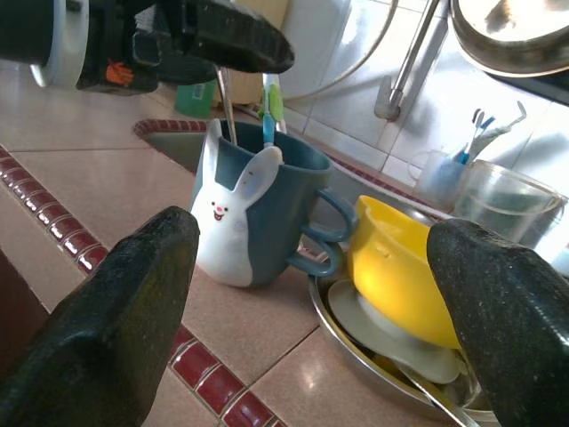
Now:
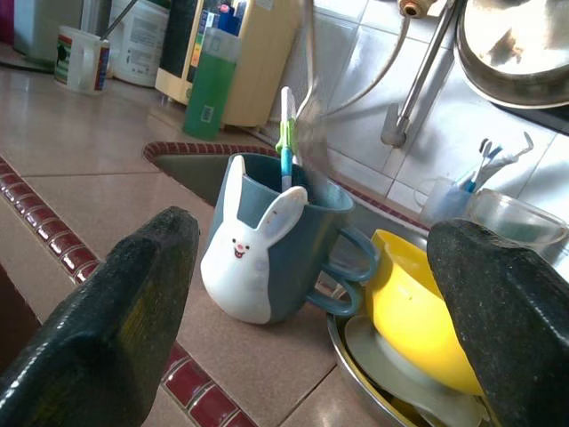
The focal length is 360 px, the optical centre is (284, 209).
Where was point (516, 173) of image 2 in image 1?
[510, 144]
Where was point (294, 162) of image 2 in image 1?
[277, 129]
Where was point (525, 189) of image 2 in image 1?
[519, 159]
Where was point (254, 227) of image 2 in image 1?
[231, 188]
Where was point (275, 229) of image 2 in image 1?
[251, 189]
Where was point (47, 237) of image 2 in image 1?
[35, 209]
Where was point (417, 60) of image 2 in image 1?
[410, 30]
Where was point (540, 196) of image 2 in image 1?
[534, 165]
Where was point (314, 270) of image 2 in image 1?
[294, 233]
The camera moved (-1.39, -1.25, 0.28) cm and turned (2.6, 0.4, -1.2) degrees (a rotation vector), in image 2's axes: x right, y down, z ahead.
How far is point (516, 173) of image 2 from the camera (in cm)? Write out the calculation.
Match in image 1: (510, 144)
Lens distortion: small
Corrected for the turn = (510, 144) rotated by (-2.6, -0.4, 1.2) degrees = (506, 166)
Disparity in x = 506 - 516 = -10 px
Pixels from centre = 506 - 284 = 222 px
Depth = (focal length × move right - pixels from centre × move ahead) / disparity = (360 × (-1.39) - 222 × 0.28) / (-10) = (-500.4 - 62.16) / (-10) = -562.56 / (-10) = 56.3 cm
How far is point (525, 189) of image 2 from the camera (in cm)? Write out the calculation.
Match in image 1: (519, 159)
Lens distortion: small
Corrected for the turn = (519, 159) rotated by (-2.6, -0.4, 1.2) degrees = (515, 181)
Disparity in x = 515 - 525 = -10 px
Pixels from centre = 515 - 284 = 231 px
Depth = (focal length × move right - pixels from centre × move ahead) / disparity = (360 × (-1.39) - 231 × 0.28) / (-10) = (-500.4 - 64.68) / (-10) = -565.08 / (-10) = 56.5 cm
